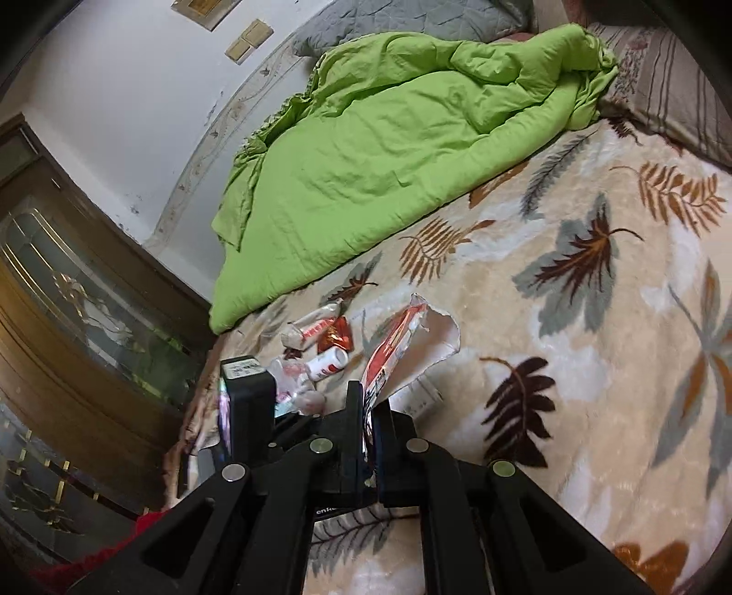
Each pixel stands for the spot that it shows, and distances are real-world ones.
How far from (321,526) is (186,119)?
1.25 m

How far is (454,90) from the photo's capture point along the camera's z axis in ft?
1.31

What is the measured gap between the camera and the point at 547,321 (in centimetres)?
19.6

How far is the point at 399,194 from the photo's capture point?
0.48 metres

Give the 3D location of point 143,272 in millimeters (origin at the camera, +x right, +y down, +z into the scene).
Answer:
(-1036, -203, 1022)

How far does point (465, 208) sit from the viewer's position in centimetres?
38.9

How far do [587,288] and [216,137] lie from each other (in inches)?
44.65

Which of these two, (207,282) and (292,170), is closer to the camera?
(292,170)

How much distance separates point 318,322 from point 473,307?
0.804ft

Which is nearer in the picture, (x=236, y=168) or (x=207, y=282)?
(x=236, y=168)

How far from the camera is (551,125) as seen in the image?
29.8 cm

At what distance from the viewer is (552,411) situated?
15.1cm

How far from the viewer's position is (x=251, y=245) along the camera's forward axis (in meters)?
0.68

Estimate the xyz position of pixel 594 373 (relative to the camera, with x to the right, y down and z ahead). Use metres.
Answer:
(0.162, 0.041, 0.141)

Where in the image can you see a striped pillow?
[677, 83]

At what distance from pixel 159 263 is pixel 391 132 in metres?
1.22

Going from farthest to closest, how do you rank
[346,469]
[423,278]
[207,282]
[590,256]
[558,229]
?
[207,282]
[423,278]
[558,229]
[590,256]
[346,469]

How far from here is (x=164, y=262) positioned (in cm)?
111.6
